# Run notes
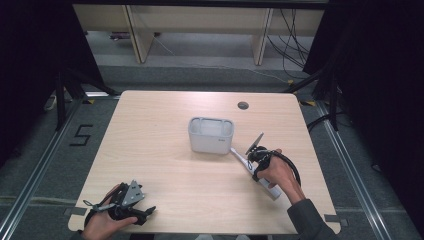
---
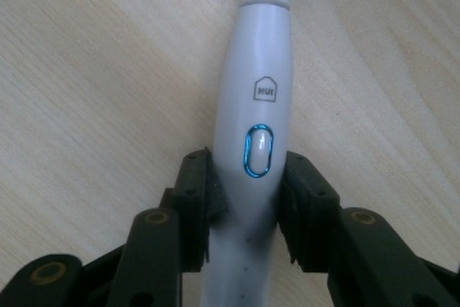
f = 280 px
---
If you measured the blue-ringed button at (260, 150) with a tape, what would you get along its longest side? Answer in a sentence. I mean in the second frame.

The estimated length of the blue-ringed button at (260, 150) is 0.016m.

